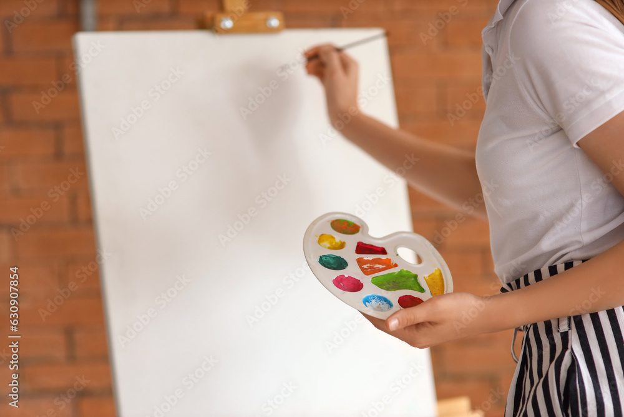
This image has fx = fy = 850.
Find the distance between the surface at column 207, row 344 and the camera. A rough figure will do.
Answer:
Approx. 52 inches.
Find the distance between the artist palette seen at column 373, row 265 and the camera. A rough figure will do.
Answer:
Approx. 44 inches.
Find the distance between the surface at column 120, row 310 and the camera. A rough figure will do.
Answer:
Approx. 51 inches.
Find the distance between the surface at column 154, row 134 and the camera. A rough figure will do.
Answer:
Approx. 52 inches.
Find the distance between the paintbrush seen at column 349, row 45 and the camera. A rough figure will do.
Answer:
Approx. 57 inches.
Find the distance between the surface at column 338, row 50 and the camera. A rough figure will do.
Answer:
Approx. 55 inches.
